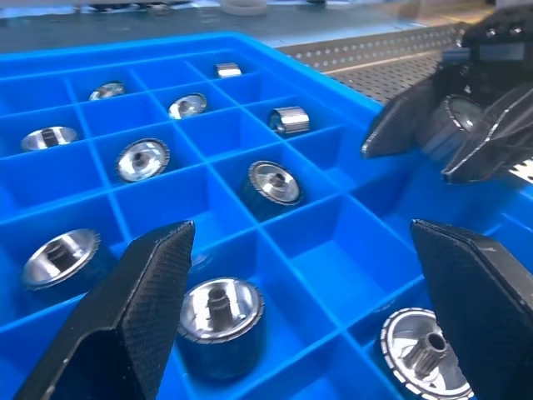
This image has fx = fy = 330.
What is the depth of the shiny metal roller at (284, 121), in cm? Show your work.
Physical size ≈ 3.1 cm
Opposite edges: (268, 121), (309, 121)
Size in pixels = 309 − 268 = 41 px
Distance from the camera = focal length × physical size / size in pixels = 330 × 3.1 / 41 = 25.0 cm
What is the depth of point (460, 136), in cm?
14.5
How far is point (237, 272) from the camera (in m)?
0.162
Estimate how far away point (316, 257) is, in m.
0.183
